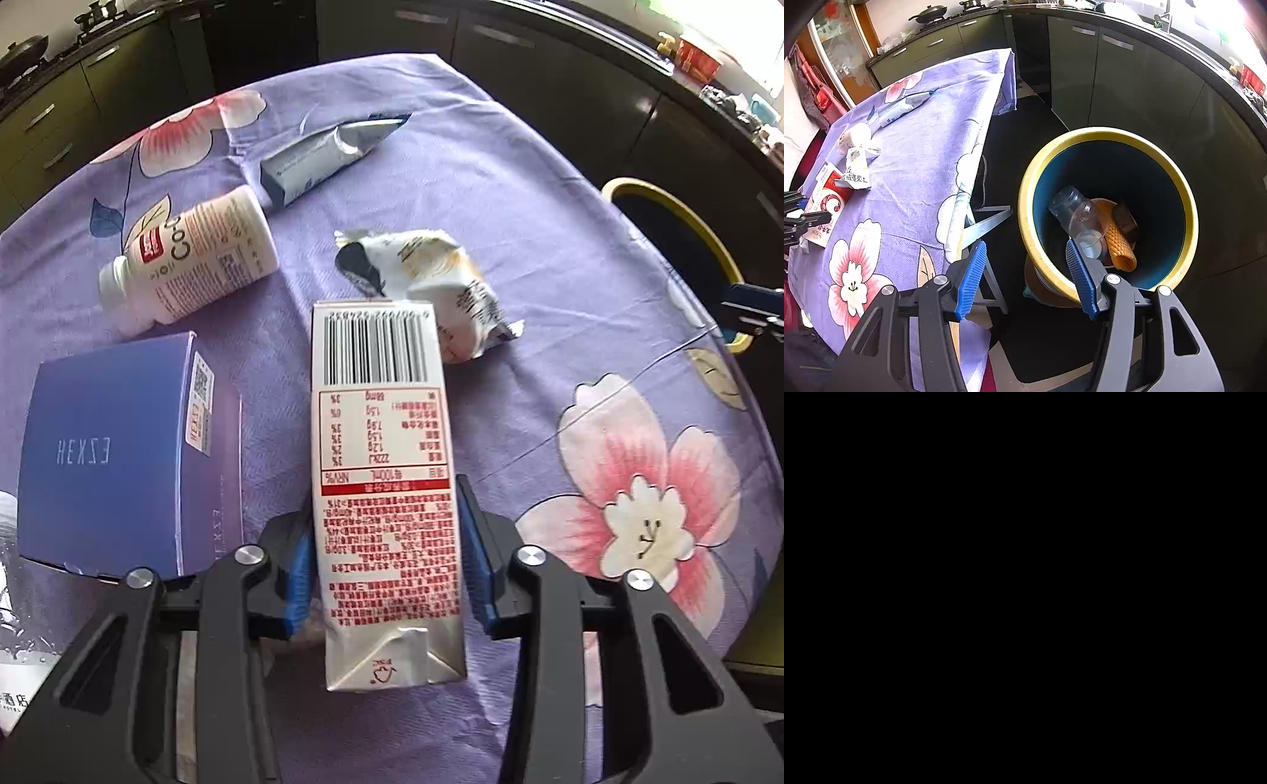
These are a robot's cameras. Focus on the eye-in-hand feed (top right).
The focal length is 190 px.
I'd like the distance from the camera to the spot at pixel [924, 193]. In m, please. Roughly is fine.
Roughly 0.16 m.
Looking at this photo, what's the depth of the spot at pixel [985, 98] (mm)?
Roughly 208 mm.
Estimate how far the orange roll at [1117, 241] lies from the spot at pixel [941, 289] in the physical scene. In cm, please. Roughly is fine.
Roughly 26 cm.
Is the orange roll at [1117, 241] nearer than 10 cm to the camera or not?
Nope.
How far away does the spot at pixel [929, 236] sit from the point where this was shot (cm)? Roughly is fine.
Roughly 14 cm.
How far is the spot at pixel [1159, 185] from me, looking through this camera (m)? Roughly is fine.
Roughly 0.22 m.
